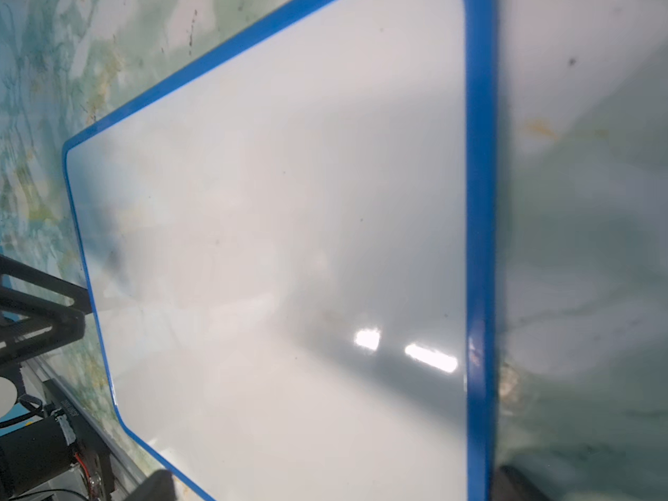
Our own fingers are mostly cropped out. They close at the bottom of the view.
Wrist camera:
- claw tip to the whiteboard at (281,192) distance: 0.088 m
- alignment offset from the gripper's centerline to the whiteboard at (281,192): 0.015 m to the left / 0.061 m up
